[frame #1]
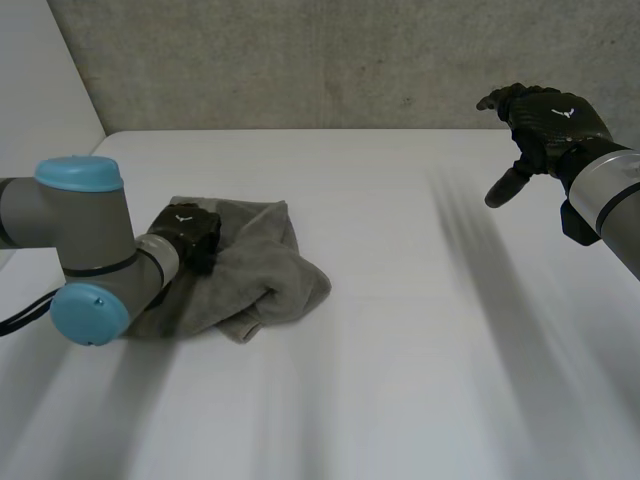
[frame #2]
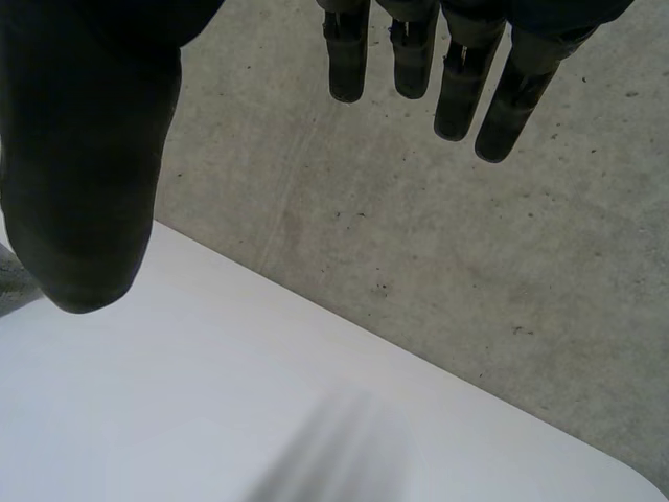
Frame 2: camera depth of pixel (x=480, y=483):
443 mm
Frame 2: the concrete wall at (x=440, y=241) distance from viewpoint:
614 mm
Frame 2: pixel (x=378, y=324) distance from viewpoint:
661 mm
